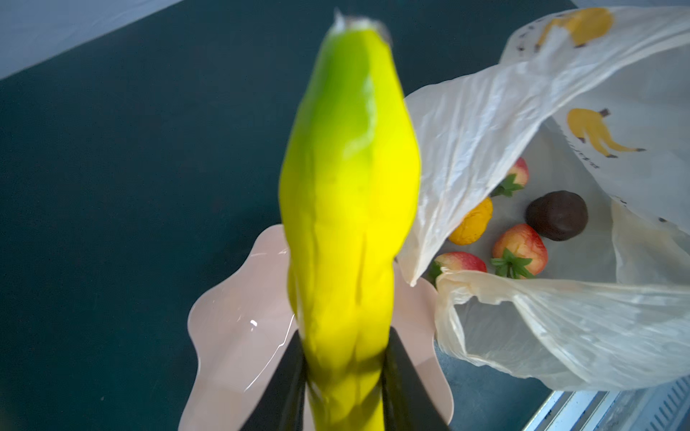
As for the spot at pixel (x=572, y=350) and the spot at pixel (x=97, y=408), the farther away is the spot at pixel (x=97, y=408).
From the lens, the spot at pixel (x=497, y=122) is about 5.6 inches away.
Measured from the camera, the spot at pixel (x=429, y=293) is 9.5 inches away.
